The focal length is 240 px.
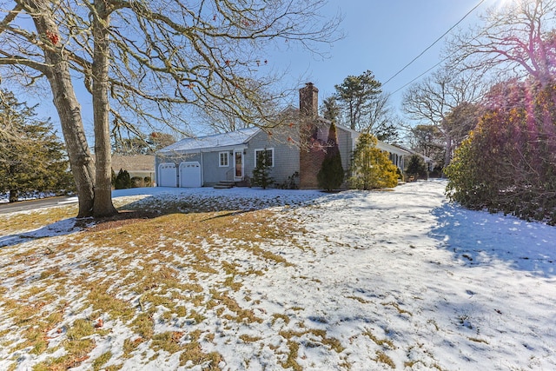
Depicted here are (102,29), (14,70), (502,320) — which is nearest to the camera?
(502,320)

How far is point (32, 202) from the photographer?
14156 millimetres

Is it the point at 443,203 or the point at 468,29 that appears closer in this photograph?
the point at 443,203

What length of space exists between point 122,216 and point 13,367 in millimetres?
6310

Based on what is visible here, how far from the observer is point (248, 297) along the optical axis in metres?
2.98

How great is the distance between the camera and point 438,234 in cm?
506

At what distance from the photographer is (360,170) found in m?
12.6

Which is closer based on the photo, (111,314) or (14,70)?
(111,314)

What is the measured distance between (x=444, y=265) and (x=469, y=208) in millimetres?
4844

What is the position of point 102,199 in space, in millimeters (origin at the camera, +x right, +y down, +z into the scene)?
(-5433, 431, 7539)

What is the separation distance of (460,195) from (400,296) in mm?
6610

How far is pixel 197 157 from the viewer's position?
1872 centimetres

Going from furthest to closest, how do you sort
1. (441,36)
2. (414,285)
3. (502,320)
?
(441,36), (414,285), (502,320)

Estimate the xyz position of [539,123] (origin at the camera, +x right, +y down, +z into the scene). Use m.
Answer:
(5.92, -1.39, 5.49)

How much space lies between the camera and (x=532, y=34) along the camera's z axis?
12867 millimetres

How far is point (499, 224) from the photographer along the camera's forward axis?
215 inches

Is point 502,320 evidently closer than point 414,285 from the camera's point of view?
Yes

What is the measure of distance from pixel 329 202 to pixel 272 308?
679 cm

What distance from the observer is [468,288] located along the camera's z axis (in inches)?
117

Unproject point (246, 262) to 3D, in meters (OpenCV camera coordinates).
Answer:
(-0.53, 1.29, 4.04)

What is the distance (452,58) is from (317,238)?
51.6 feet

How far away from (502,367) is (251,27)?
6.46m

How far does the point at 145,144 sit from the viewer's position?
29.4ft
